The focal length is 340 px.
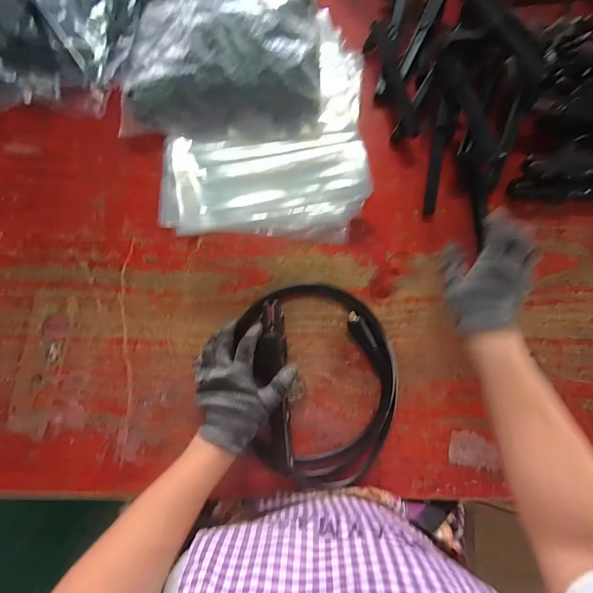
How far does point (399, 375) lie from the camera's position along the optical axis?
446 millimetres

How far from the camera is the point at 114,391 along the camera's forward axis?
44.0 cm

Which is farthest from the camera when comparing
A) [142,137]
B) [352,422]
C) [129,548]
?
[142,137]

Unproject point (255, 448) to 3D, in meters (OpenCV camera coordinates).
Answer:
(-0.052, 0.193, 0.429)

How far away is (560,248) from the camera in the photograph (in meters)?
0.475

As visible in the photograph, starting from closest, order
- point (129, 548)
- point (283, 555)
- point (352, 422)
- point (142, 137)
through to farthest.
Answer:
1. point (283, 555)
2. point (129, 548)
3. point (352, 422)
4. point (142, 137)

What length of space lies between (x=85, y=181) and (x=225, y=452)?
425 millimetres

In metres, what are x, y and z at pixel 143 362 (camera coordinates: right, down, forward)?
(-0.203, 0.088, 0.447)

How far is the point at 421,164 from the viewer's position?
0.488m

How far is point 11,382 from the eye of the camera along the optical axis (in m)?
0.443

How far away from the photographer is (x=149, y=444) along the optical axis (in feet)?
1.415

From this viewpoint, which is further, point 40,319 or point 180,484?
point 40,319

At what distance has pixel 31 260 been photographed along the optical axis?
0.469 metres

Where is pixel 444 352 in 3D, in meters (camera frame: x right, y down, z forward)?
(0.198, 0.075, 0.450)

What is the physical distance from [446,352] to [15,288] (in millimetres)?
593

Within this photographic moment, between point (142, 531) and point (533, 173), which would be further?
point (533, 173)

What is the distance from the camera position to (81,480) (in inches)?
16.37

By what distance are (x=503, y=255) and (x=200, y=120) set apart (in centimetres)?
42.6

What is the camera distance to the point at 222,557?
250mm

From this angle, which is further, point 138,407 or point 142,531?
point 138,407

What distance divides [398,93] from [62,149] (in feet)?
1.653

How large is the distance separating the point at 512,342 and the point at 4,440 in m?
0.622

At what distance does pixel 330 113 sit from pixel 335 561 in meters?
0.518
